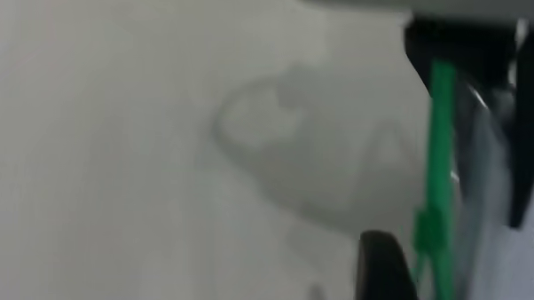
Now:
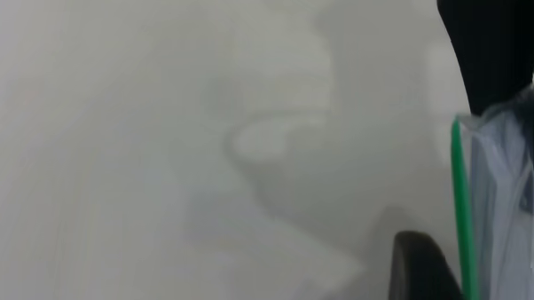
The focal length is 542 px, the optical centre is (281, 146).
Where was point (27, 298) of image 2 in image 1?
out of view
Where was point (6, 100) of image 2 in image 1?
out of view
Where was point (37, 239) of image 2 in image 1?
out of view
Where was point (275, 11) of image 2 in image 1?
out of view
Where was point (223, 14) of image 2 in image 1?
out of view
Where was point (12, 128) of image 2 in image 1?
out of view
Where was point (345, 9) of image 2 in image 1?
out of view
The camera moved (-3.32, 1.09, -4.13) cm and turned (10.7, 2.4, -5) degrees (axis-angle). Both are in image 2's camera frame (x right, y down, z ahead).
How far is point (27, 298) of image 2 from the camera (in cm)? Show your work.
Same point in image 1: out of view, so can't triangulate
Depth by eye ~ 27.2 cm
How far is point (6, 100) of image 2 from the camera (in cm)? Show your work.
Same point in image 1: out of view, so can't triangulate
Depth by eye ~ 32.2 cm
